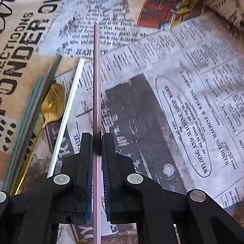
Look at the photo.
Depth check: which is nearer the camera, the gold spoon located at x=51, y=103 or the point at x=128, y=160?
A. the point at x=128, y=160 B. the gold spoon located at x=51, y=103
A
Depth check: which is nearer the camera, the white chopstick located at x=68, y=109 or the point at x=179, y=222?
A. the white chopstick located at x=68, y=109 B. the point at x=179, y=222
B
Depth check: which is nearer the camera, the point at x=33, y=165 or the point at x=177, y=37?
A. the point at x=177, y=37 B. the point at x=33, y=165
B
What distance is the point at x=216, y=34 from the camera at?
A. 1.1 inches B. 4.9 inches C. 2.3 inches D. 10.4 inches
D
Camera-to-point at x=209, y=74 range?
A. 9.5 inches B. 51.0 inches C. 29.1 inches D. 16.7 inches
A
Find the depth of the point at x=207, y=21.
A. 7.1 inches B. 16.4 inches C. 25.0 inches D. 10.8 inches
D
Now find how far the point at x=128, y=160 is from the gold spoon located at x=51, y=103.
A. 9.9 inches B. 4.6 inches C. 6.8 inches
C
